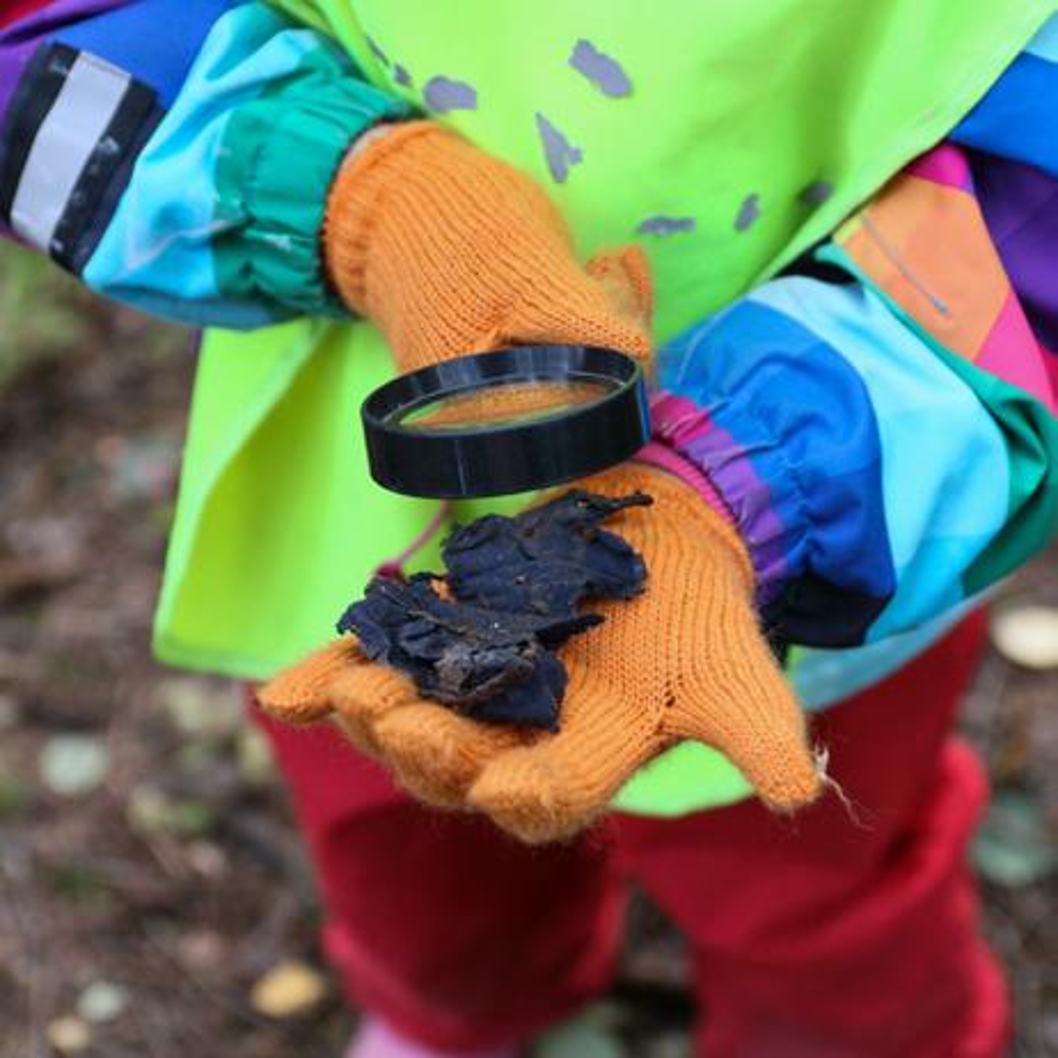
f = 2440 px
How wide do my fingers need to spread to hold the knitted glove at column 605, row 695?
Answer: My estimate is 6.9 centimeters.
How broad is the black leaf fragment at column 502, row 608?
Answer: Close to 5.0 centimeters.
Which one is more distant from the lens: the silver reflective tape or the black leaf fragment at column 502, row 608?
Answer: I think the silver reflective tape.
